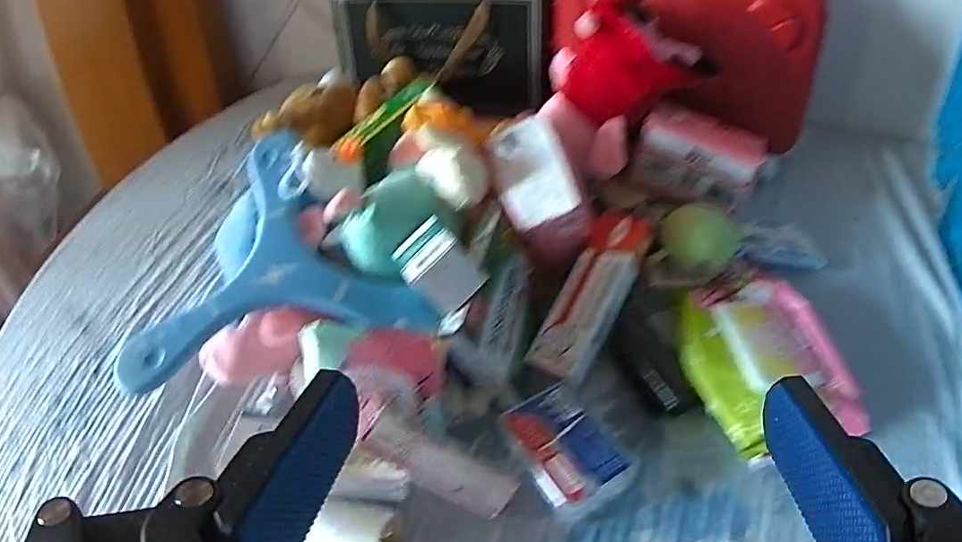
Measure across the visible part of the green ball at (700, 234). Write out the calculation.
Physical span ≈ 5.3 cm
Endpoints: (700, 204), (700, 267)
Apparent span = 267 - 204 = 63 px
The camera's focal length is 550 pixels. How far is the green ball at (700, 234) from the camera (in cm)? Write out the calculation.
Depth = focal length · physical span / apparent span = 550 · 5.3 / 63 = 46.3 cm
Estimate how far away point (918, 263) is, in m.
0.490
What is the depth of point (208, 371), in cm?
34.0
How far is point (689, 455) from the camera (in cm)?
35.3
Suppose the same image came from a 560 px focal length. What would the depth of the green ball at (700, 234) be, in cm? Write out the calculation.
Depth = focal length · physical span / apparent span = 560 · 5.3 / 63 = 47.1 cm
